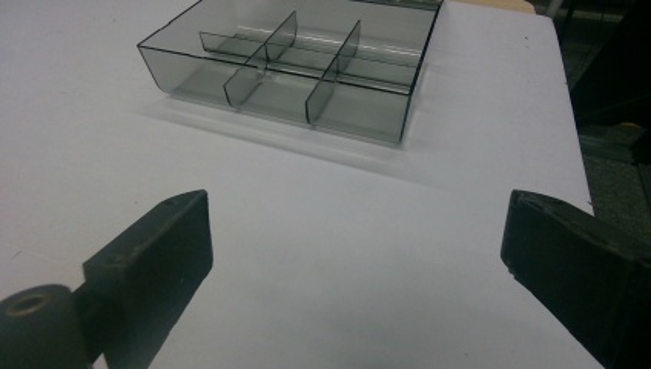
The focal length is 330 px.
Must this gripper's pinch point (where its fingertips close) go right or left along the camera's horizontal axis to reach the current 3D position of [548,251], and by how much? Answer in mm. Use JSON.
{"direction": "right", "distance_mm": 43}

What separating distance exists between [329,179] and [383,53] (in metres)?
0.148

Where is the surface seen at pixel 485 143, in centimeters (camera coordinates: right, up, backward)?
(10.5, 2.6, -21.6)

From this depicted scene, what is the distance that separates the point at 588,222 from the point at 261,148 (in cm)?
17.9

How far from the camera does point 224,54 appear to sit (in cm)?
28.3

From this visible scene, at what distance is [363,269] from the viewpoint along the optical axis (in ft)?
0.527

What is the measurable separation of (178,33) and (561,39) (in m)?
1.782

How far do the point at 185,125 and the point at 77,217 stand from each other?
0.287 feet

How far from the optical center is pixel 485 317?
145 millimetres

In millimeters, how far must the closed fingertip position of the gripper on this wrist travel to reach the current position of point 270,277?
69

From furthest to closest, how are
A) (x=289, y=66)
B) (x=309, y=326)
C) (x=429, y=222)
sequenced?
(x=289, y=66) > (x=429, y=222) > (x=309, y=326)

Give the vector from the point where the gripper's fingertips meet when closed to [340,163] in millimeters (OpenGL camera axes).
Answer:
(1, 19, -95)

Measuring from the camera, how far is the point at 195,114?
0.794ft

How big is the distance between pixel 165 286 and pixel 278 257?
0.097 meters

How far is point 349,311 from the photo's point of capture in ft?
0.485

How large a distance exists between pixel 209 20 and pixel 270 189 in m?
0.174

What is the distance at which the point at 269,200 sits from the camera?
0.189m

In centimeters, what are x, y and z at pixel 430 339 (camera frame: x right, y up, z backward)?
(4.4, -6.5, -14.0)

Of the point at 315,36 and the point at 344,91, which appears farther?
the point at 315,36

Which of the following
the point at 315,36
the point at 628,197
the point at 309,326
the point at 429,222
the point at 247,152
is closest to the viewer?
the point at 309,326

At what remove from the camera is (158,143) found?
222 mm

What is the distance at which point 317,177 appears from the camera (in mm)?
200

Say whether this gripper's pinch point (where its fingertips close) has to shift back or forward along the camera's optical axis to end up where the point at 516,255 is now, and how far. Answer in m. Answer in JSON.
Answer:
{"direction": "back", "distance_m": 0.025}

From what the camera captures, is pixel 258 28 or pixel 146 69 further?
pixel 258 28

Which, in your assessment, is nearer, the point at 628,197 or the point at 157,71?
the point at 157,71

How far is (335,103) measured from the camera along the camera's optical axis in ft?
0.640

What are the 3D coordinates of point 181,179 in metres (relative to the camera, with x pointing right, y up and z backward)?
(-0.086, 0.003, -0.201)
